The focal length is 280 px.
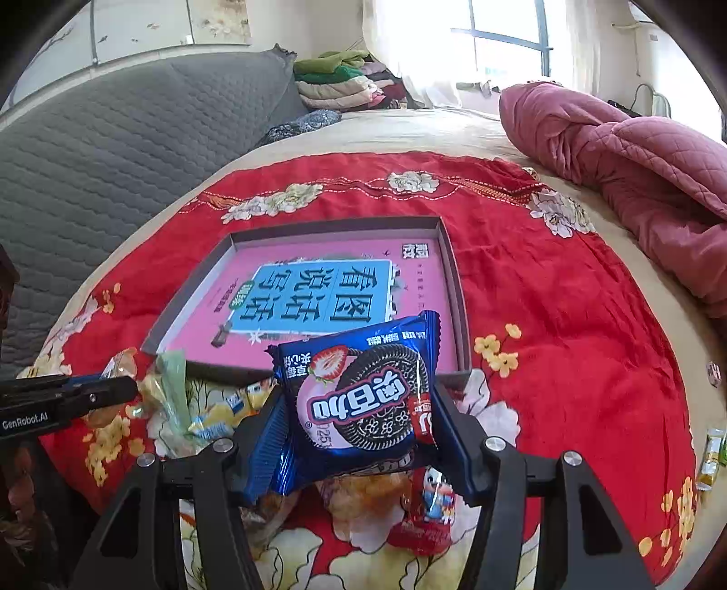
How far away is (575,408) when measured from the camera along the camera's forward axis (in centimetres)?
15.5

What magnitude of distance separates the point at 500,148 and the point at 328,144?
0.553 meters

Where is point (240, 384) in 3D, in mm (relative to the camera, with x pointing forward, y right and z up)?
(210, -99, -55)

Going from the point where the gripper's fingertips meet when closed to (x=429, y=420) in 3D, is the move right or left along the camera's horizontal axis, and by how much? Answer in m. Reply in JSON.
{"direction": "right", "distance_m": 0.022}

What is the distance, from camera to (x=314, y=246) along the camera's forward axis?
35.8 centimetres

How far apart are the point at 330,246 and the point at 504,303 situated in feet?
0.730

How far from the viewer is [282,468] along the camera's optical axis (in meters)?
0.089

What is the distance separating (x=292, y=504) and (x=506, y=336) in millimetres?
211

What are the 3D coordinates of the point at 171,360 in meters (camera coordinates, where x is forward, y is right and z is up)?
(0.200, -0.164, -0.038)

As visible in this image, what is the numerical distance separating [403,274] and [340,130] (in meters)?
1.004

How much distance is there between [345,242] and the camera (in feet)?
1.160

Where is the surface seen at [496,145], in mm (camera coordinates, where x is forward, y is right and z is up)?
(678, 428, 539)

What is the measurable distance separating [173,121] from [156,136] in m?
0.102

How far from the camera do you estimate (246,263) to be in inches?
13.90

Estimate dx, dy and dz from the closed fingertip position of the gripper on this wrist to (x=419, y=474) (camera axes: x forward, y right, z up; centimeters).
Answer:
(1.1, 3.3, -5.4)

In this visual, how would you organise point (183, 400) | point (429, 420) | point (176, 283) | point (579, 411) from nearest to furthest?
point (429, 420) < point (579, 411) < point (183, 400) < point (176, 283)

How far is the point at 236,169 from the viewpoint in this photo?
0.748 meters

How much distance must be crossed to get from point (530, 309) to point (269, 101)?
5.028 ft

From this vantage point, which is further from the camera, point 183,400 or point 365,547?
point 183,400

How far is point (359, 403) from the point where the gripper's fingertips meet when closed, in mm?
37

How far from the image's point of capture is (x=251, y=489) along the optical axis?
0.060m

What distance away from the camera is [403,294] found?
0.271 metres

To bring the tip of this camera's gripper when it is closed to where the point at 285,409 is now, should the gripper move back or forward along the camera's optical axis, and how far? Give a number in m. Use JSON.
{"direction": "back", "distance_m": 0.033}

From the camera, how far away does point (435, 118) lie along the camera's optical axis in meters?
1.044

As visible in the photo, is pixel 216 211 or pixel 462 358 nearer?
pixel 462 358

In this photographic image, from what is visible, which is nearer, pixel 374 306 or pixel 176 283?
pixel 374 306

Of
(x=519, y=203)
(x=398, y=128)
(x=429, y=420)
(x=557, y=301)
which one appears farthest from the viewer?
(x=398, y=128)
